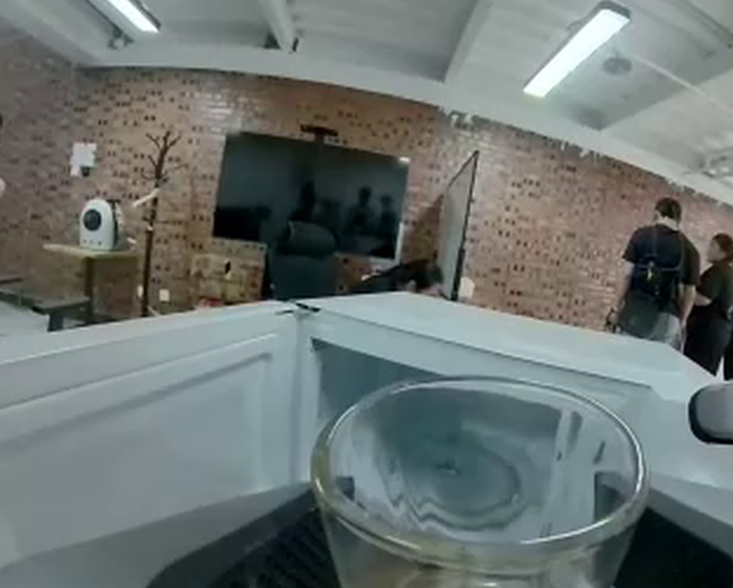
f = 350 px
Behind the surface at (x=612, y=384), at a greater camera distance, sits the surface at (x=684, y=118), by two hundred twelve centimetres.
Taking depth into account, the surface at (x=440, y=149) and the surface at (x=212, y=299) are two hundred thirty-three centimetres apart.
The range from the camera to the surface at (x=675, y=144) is two hundred eighty-four centimetres.
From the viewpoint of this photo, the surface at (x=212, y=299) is two hundred eighty-nine centimetres away.
